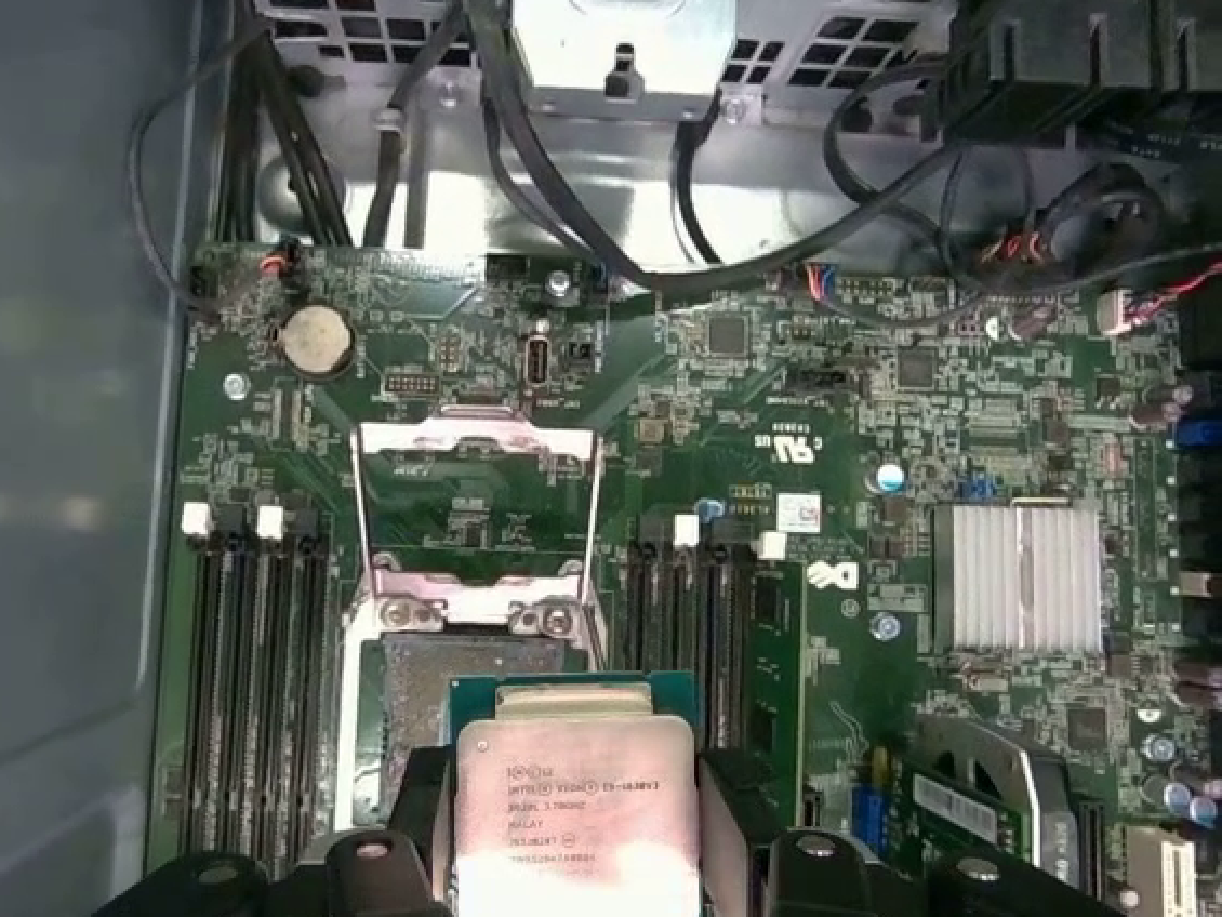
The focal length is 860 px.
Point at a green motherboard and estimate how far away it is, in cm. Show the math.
Pixel: (786, 444)
Opposite edges: (170, 555), (1173, 573)
Span in the image = √((1173 - 170)² + (573 - 555)²) = 1003 px
Actual span ≈ 29.9 cm
Distance from the camera = focal length · actual span / span in the image = 860 · 29.9 / 1003 = 25.6 cm
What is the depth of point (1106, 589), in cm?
25.5
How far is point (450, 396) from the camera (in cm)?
25.6
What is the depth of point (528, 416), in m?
0.26
